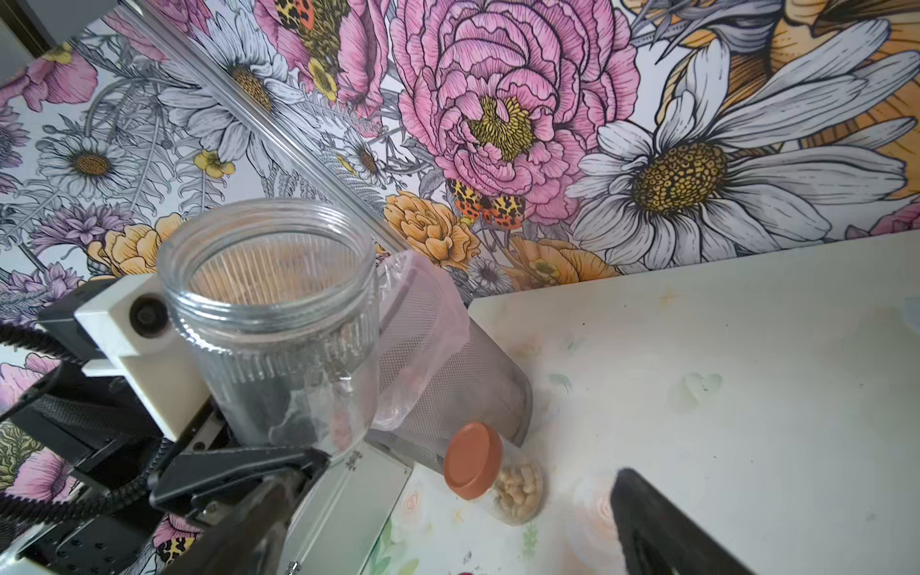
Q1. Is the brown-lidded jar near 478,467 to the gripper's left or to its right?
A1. Confirmed: right.

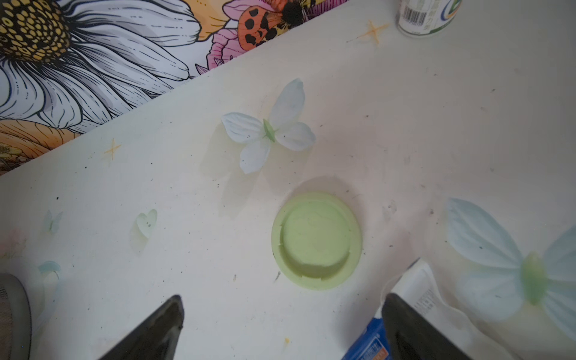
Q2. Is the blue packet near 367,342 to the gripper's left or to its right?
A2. Confirmed: right.

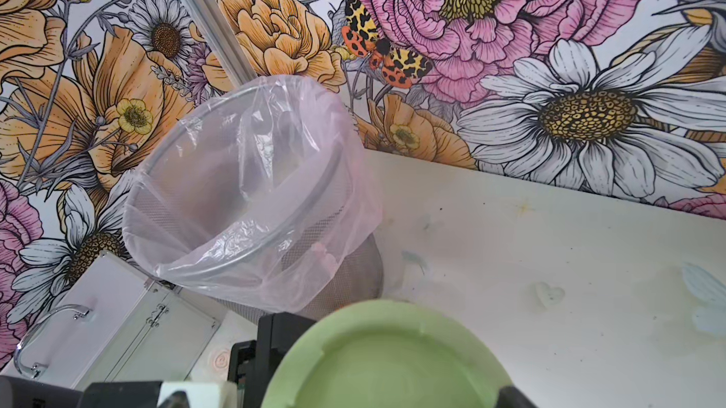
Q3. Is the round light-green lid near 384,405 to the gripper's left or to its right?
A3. Confirmed: right.

